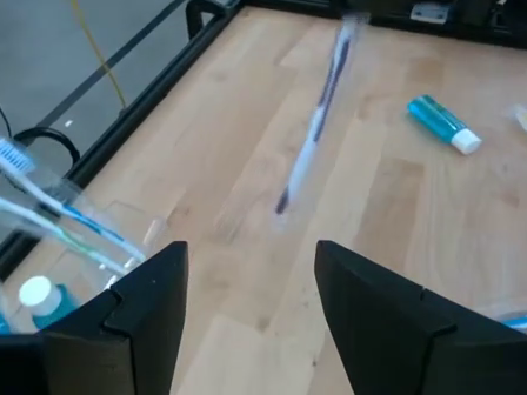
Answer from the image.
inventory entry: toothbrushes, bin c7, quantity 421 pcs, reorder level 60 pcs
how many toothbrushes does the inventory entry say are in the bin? 421 pcs
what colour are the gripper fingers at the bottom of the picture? they're black.
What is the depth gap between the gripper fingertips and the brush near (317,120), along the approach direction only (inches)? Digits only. 14.6
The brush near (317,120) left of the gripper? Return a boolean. False
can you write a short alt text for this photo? a robot gripper's view of a wooden table with toothbrushes in a clear container and small teal tubes with white caps.
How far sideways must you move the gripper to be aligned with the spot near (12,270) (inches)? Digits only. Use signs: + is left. 8.5
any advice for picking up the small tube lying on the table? grip it gently around the middle so you don't squeeze it too hard, and keep the cap on.
